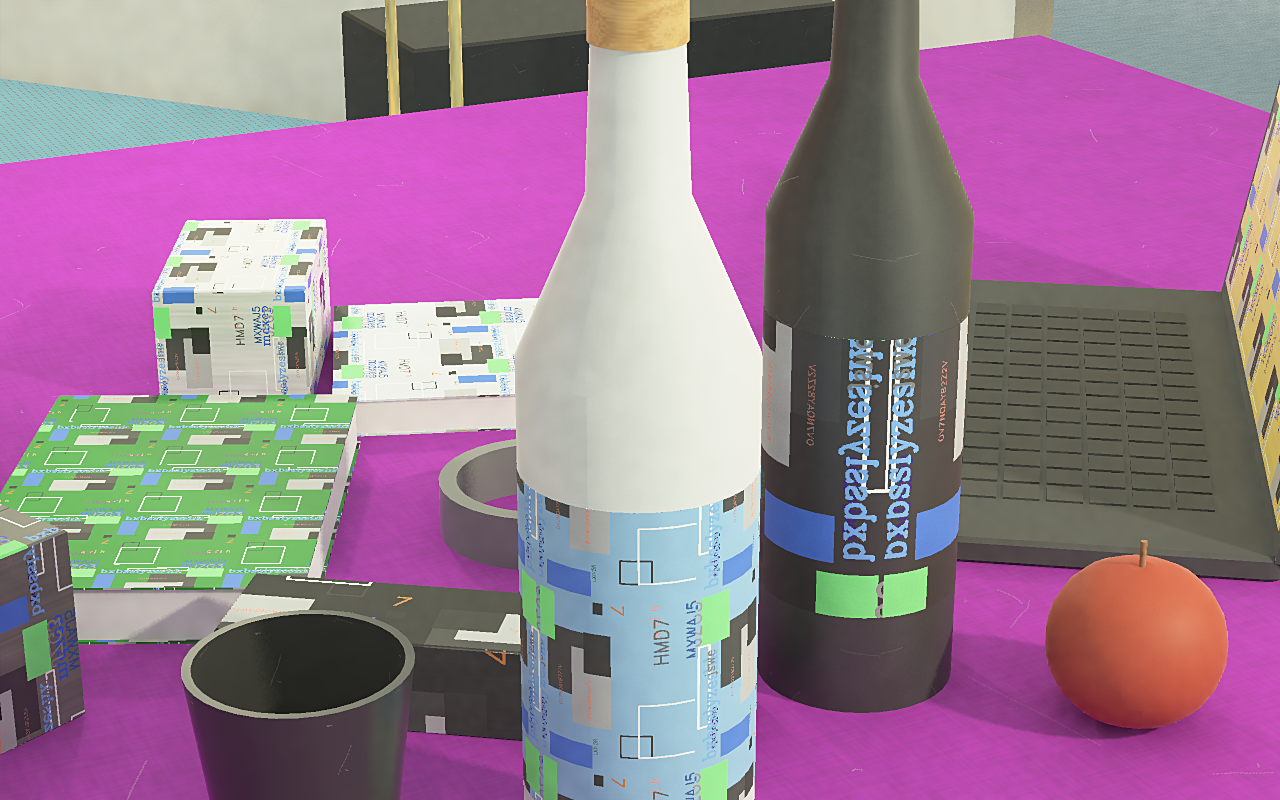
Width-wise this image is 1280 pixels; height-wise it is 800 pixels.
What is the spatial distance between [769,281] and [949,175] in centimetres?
7.5

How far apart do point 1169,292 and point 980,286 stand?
10.4 centimetres

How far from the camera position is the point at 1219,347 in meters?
1.239

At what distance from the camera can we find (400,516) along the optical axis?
1071mm

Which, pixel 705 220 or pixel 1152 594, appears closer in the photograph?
pixel 1152 594

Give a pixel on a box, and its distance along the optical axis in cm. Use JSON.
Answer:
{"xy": [243, 308], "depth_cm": 116.9}

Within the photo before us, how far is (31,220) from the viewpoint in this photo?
58.64 inches

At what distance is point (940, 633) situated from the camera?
0.907 meters

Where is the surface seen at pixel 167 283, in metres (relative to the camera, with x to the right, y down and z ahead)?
(-0.233, -0.057, 1.176)

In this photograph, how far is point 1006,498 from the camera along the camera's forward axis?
1058 millimetres

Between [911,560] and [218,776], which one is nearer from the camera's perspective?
[218,776]

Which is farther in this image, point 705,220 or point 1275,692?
point 705,220

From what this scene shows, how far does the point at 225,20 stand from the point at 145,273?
2868mm

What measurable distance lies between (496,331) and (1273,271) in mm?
393

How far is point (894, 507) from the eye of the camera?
2.863 ft

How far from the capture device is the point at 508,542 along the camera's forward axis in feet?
3.332

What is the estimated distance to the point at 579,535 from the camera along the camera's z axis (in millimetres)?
716

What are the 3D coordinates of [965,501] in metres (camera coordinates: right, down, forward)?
(0.144, 0.045, 1.056)
